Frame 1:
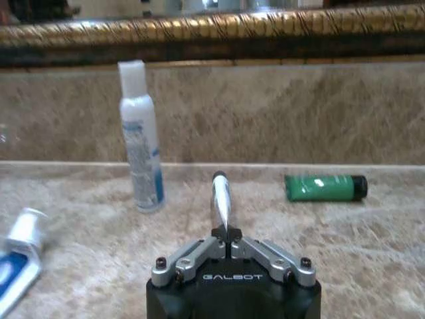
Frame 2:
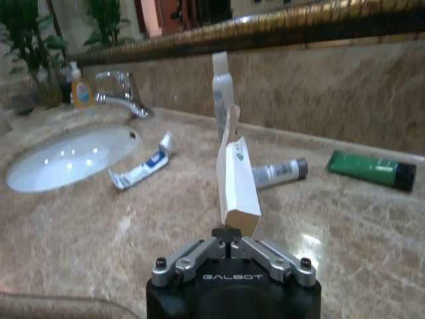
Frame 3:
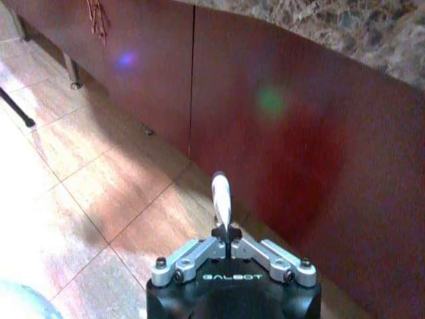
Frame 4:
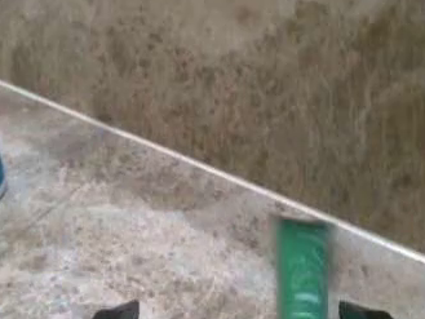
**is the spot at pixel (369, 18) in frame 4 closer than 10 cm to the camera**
no

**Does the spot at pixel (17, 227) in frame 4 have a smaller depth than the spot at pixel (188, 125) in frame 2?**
yes

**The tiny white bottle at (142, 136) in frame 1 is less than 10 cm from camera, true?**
no

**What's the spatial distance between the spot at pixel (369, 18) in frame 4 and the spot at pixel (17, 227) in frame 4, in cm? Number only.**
24.5

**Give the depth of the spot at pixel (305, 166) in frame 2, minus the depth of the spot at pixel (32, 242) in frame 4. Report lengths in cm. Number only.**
4.4

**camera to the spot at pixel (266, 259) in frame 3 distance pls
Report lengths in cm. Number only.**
13.1

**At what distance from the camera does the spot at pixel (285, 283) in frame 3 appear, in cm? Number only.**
11.9

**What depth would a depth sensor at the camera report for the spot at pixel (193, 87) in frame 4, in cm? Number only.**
30.6

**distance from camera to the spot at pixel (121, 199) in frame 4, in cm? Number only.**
30.6

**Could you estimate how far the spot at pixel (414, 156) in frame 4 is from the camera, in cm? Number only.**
24.2

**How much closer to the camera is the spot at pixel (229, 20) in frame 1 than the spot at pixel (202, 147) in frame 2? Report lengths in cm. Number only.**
16.9

